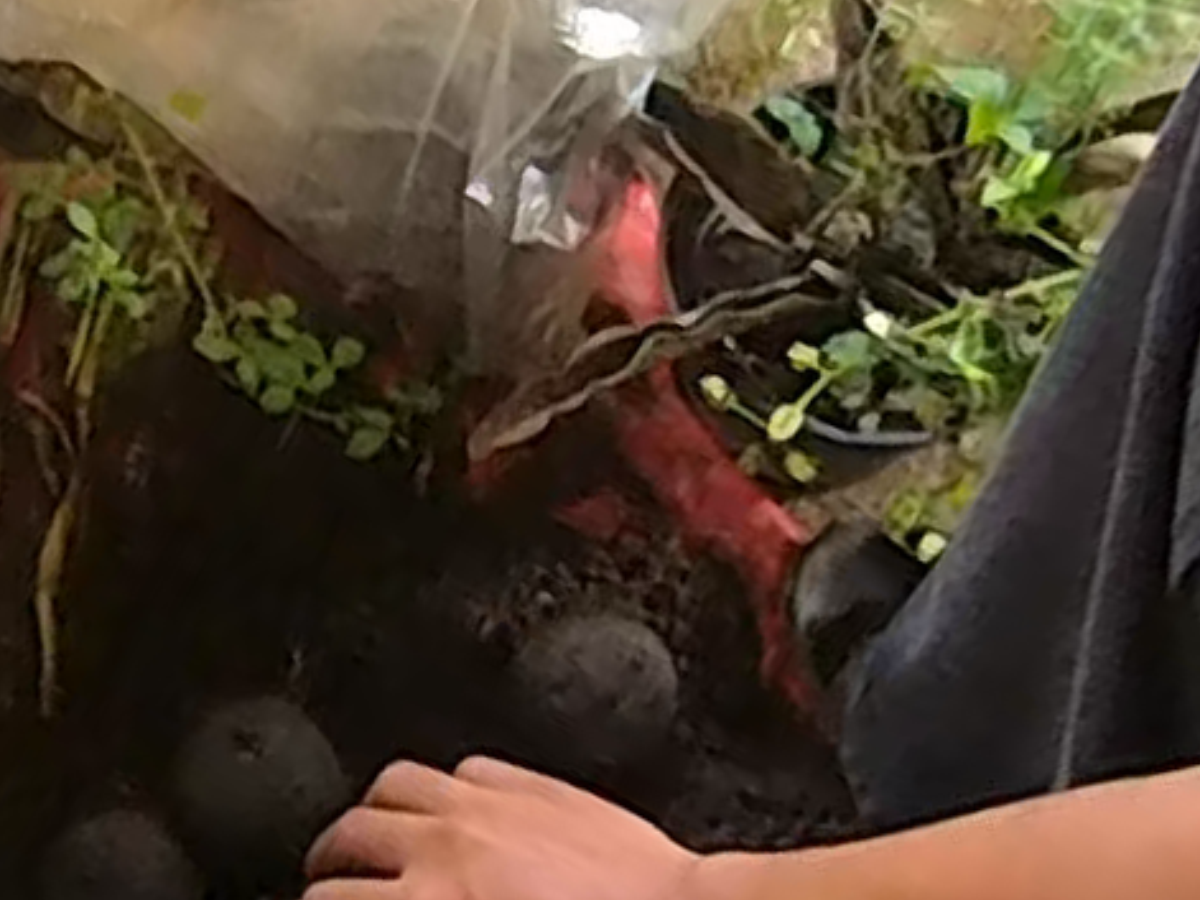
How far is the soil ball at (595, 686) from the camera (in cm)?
63.2
